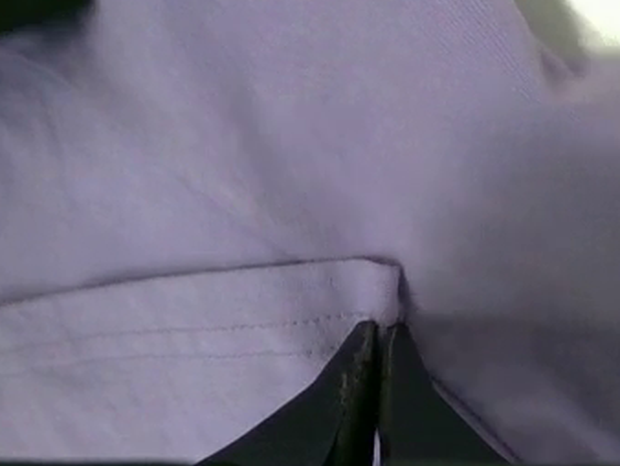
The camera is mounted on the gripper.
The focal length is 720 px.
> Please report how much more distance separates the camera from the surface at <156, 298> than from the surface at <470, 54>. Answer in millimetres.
56
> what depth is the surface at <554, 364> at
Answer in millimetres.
133
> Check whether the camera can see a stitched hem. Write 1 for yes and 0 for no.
1
